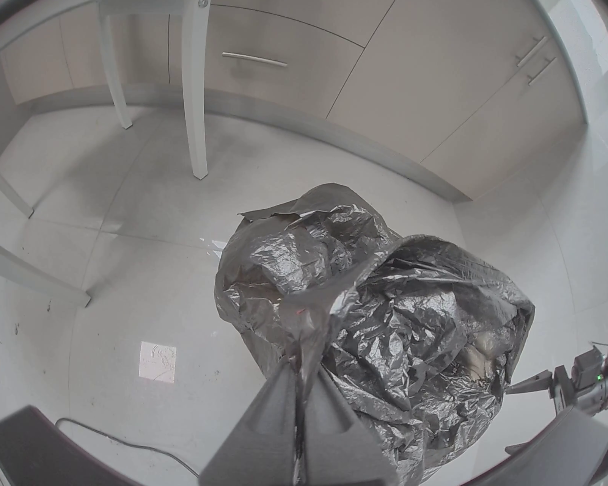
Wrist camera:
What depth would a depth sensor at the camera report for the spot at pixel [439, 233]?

71.2 cm

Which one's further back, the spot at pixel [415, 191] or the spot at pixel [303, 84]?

the spot at pixel [415, 191]

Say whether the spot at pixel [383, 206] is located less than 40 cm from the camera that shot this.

no

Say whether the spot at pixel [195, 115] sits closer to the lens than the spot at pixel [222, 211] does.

yes

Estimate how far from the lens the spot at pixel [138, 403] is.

20.3 cm

